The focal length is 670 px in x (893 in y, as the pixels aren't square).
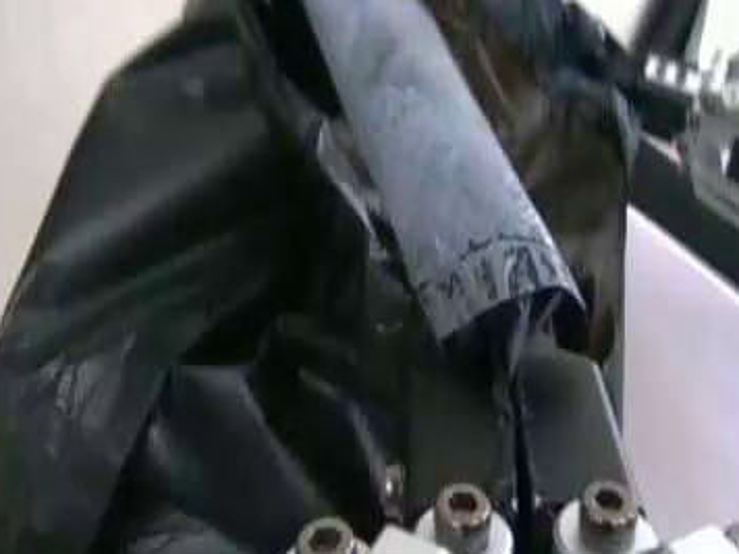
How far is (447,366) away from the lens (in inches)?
4.40

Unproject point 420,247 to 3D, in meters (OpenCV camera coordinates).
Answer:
(0.009, -0.004, 0.114)

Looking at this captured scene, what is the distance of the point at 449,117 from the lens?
4.84 inches

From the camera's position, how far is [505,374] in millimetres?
109

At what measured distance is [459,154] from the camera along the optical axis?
0.118 m

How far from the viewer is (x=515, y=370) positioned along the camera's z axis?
0.363 ft

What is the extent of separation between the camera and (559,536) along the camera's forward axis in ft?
0.279

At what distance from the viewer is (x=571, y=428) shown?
10.3 cm

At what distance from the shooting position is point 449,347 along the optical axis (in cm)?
11.4

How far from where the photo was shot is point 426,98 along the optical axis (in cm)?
12.5

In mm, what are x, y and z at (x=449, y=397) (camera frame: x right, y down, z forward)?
(13, 15, 108)
